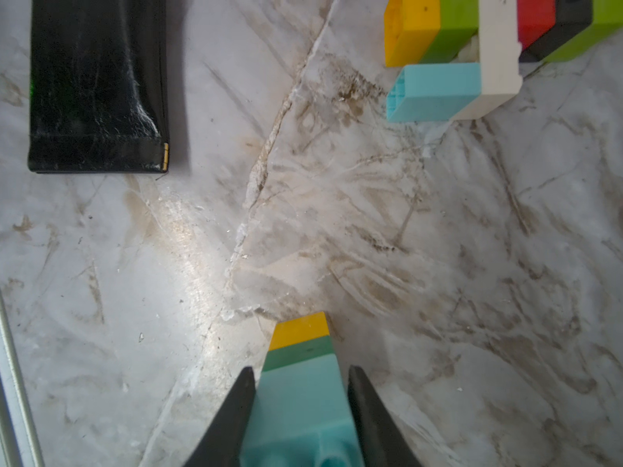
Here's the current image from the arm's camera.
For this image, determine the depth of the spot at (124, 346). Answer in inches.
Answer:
roughly 6.3 in
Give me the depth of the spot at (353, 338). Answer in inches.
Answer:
roughly 6.5 in
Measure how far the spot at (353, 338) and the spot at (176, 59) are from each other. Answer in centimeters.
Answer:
roughly 19.6 cm
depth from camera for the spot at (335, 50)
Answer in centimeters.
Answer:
roughly 16.4 cm
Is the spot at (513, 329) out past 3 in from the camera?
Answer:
yes
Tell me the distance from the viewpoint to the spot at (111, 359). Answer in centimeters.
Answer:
roughly 16.1 cm
